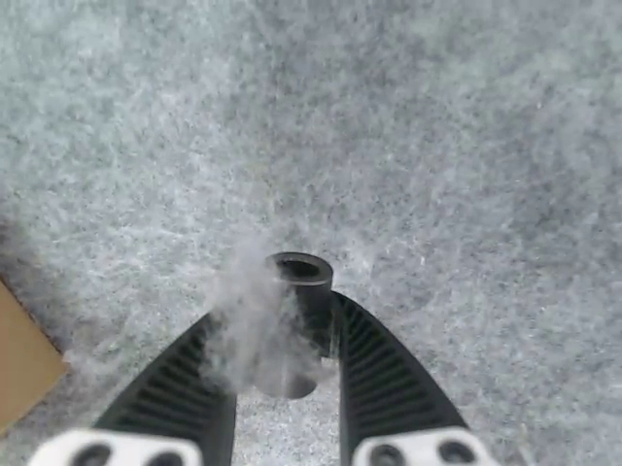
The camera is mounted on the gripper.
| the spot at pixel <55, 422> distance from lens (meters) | 0.181 |
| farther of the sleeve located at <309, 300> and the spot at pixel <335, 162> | spot at pixel <335, 162> |
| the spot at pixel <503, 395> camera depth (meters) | 0.155 |
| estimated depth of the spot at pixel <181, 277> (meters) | 0.160 |
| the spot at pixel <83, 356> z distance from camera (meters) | 0.173 |
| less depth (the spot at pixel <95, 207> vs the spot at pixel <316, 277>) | spot at pixel <316, 277> |
